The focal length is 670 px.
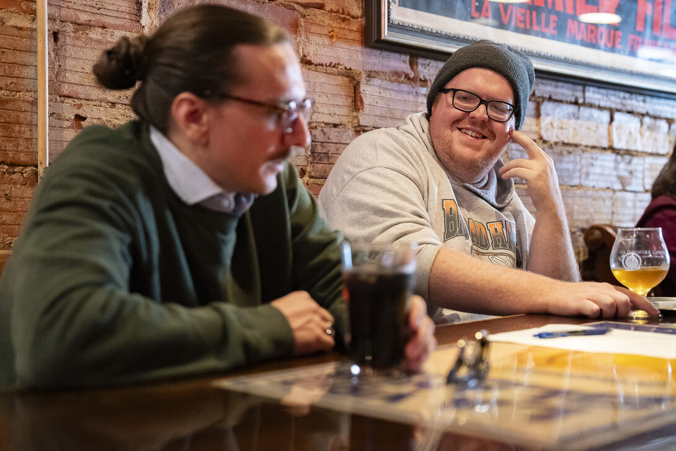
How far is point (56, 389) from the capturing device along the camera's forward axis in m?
0.77

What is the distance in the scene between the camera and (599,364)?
35.0 inches

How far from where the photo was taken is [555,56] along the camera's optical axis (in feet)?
9.29

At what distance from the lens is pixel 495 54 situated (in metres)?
2.02

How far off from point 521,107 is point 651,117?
1.63 m

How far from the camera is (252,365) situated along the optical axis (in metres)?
0.89

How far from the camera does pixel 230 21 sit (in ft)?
3.43

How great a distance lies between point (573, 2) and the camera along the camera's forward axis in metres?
2.95

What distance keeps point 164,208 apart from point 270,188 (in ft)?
0.56

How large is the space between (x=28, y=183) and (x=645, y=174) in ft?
9.43

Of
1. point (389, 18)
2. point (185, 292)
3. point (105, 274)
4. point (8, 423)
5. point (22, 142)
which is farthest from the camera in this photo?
point (389, 18)

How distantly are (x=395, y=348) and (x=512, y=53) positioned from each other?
5.07 feet

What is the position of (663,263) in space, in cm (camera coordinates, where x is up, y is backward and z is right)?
(-8, -146, 71)

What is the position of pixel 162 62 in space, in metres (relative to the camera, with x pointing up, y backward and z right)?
(0.26, -1.07, -0.28)

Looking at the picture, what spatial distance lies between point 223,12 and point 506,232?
50.0 inches

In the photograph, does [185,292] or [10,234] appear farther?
[10,234]

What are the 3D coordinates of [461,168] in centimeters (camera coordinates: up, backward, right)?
(17, -203, 38)

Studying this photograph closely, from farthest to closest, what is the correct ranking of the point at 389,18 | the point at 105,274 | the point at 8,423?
the point at 389,18
the point at 105,274
the point at 8,423

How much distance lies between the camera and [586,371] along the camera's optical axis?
84 centimetres

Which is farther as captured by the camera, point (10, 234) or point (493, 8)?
point (493, 8)

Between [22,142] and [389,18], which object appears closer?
[22,142]

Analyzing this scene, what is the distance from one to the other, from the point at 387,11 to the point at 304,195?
1.22 metres

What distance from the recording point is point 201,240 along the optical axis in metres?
1.07
